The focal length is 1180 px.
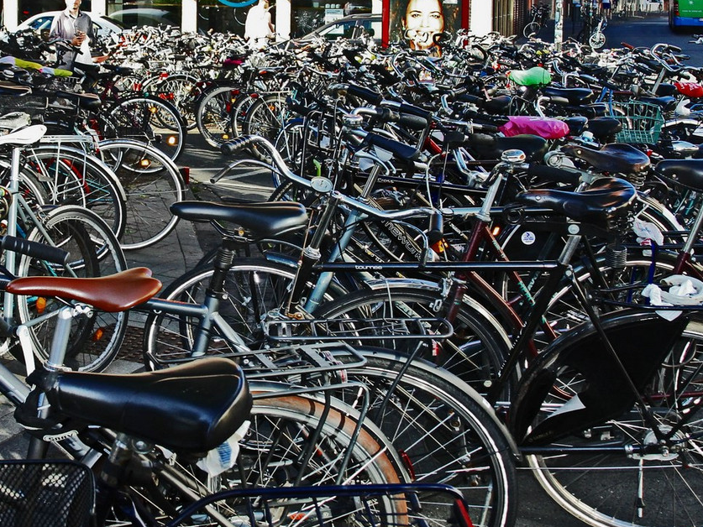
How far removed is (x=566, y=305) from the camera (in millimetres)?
3926

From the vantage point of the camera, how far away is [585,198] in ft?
13.0

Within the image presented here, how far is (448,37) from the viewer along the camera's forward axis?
19626 mm

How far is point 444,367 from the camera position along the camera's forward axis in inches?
156

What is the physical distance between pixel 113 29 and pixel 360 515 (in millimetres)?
16328

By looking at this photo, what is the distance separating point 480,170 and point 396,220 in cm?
101

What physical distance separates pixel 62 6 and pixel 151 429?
26870 mm

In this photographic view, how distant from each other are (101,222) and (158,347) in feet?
3.70

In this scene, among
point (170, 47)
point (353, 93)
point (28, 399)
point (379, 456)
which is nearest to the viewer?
point (28, 399)

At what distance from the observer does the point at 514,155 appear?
14.9 feet

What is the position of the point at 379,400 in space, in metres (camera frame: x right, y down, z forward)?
(0.07, 0.35, 3.08)

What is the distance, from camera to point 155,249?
7.68 metres

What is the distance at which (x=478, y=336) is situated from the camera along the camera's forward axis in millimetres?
3965

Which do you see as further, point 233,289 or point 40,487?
point 233,289

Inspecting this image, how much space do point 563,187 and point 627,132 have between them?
3.76 m

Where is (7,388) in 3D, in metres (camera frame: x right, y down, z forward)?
(-0.77, 0.28, 2.64)

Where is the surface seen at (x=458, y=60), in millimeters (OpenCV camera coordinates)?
(1154, -2214, 12902)

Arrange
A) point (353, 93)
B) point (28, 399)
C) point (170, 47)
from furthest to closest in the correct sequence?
point (170, 47), point (353, 93), point (28, 399)

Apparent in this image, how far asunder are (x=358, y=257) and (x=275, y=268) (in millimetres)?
665

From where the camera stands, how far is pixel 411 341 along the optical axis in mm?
3855

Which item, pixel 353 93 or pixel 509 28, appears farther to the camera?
pixel 509 28

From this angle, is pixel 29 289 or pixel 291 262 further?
pixel 291 262

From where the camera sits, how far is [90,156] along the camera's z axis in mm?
6600
